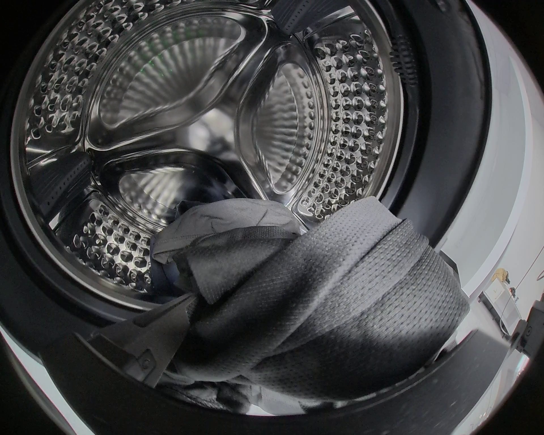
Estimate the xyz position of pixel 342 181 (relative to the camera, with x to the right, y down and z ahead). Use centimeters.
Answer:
(14.4, -7.3, 27.6)

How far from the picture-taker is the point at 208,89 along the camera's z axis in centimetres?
17.6

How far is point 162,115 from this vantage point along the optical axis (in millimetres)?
170

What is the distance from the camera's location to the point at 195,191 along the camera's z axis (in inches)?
10.99

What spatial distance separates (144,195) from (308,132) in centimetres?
39.1

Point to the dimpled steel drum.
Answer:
(170, 85)

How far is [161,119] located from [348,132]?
12.98 inches

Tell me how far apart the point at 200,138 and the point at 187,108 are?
0.177 feet

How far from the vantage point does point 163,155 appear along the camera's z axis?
8.06 inches

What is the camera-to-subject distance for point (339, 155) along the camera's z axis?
27.9 centimetres

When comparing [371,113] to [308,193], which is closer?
[371,113]

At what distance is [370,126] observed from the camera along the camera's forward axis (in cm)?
19.4

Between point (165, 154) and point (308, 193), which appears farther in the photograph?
point (308, 193)

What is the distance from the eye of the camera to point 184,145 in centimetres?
20.7

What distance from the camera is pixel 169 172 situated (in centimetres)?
23.2

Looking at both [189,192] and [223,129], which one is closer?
[223,129]

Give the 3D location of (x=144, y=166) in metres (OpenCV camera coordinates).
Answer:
(-0.224, -0.092, 0.205)

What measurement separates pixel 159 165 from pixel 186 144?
2.50 inches
